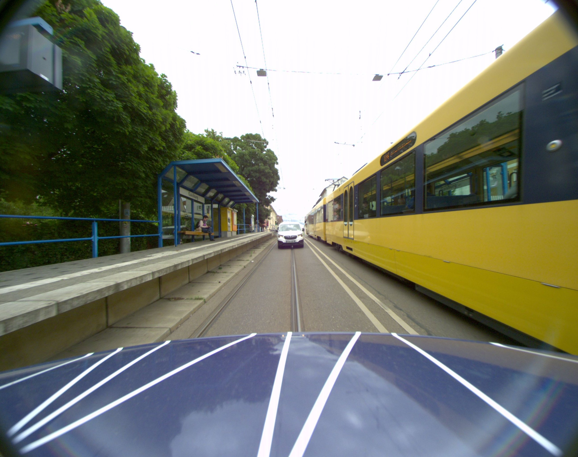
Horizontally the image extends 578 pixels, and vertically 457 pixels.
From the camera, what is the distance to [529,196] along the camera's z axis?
73.6 inches

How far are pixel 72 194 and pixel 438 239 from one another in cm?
1041

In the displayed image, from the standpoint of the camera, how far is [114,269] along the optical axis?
411cm

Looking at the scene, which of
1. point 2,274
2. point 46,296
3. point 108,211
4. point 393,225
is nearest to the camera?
point 46,296

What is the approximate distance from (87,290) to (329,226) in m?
10.4

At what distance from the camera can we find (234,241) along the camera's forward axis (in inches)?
445

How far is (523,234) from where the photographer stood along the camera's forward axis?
192 centimetres

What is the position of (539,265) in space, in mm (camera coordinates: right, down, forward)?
(2213, 312, 1802)

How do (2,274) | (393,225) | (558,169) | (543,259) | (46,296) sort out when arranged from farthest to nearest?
(2,274)
(393,225)
(46,296)
(543,259)
(558,169)

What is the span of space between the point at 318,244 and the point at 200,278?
40.3 feet

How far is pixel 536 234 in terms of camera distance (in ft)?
5.97

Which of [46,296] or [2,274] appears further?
[2,274]

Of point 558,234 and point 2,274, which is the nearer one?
point 558,234

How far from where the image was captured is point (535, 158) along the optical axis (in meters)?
1.83

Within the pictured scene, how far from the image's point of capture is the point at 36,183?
515 centimetres

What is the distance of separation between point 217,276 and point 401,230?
18.1ft

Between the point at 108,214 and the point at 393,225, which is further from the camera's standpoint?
the point at 108,214

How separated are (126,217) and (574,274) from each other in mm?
11529

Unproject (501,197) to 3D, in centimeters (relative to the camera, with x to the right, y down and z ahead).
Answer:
(215, -33, 206)

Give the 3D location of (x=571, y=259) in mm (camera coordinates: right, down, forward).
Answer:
(2193, 223, 1582)

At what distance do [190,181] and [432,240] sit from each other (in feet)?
33.4

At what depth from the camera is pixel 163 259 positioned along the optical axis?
538cm

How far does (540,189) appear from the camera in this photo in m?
1.78
